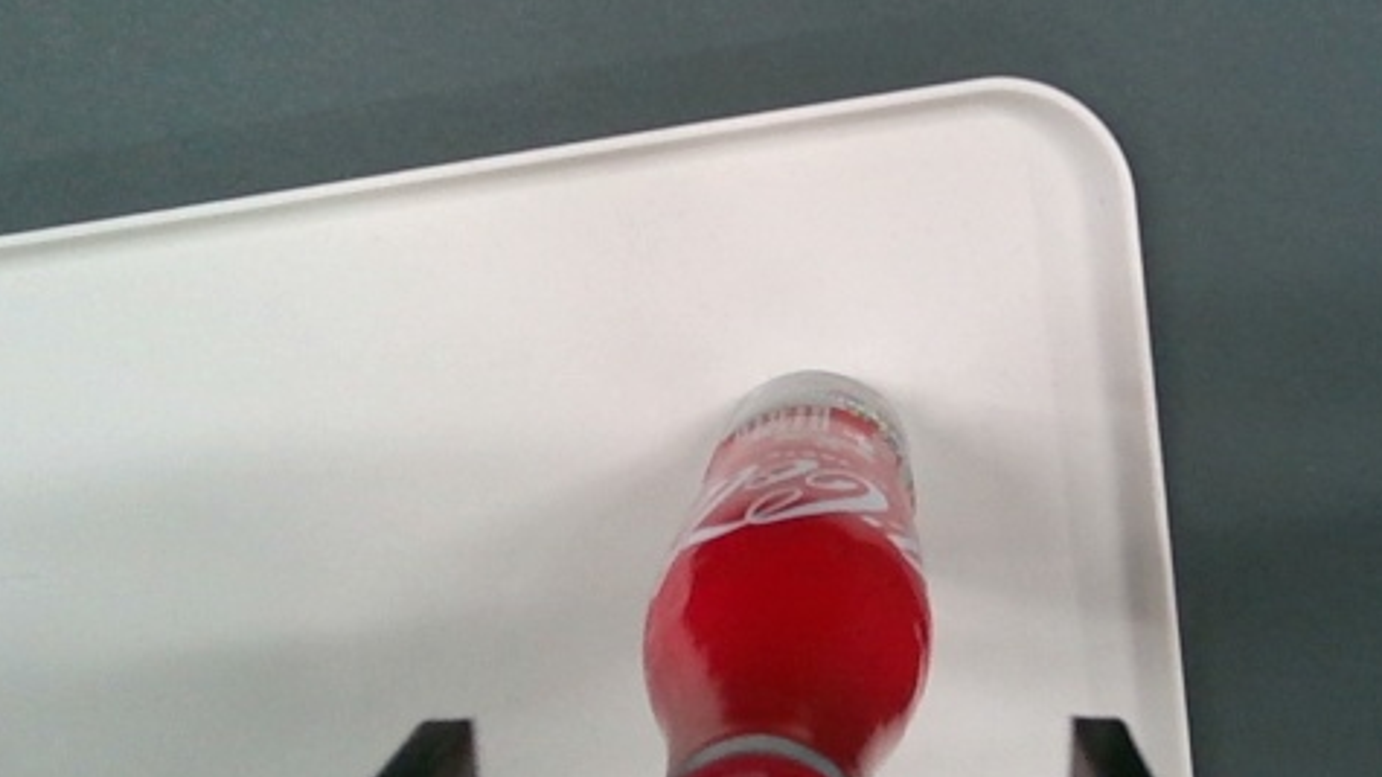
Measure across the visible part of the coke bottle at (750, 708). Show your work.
Physical size ~ 4.0 cm
Edge pixels: (652, 704), (910, 717)
Size in the image = sqrt((910 - 652)**2 + (717 - 704)**2) = 258 px
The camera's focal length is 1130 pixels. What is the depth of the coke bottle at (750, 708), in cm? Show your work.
Distance from the camera = focal length * physical size / size in the image = 1130 * 4.0 / 258 = 17.5 cm
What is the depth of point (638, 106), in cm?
29.3
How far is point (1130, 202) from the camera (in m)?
0.288
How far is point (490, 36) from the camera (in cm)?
29.0
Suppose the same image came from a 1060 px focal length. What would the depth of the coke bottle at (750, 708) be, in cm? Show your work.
Distance from the camera = focal length * physical size / size in the image = 1060 * 4.0 / 258 = 16.4 cm
